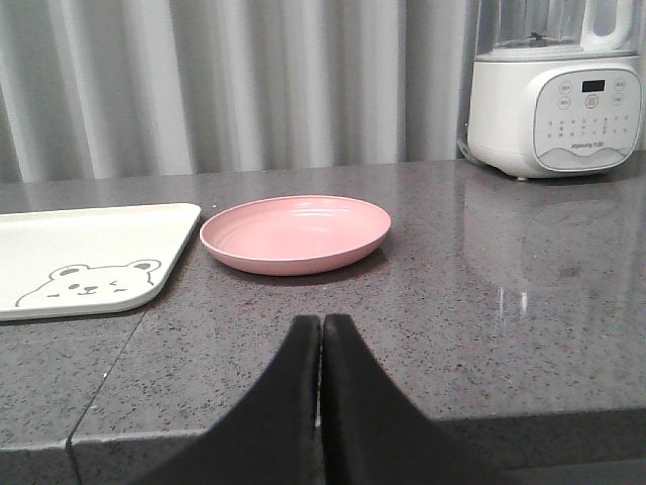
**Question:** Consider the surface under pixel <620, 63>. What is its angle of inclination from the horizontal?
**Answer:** 44°

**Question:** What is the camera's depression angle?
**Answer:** 22°

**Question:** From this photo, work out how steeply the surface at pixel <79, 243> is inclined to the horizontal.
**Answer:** 2°

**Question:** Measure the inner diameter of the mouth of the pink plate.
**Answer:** 0.184 m

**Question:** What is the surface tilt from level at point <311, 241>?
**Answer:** 1°

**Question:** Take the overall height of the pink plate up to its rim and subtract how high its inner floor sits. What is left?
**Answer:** 0.022 m

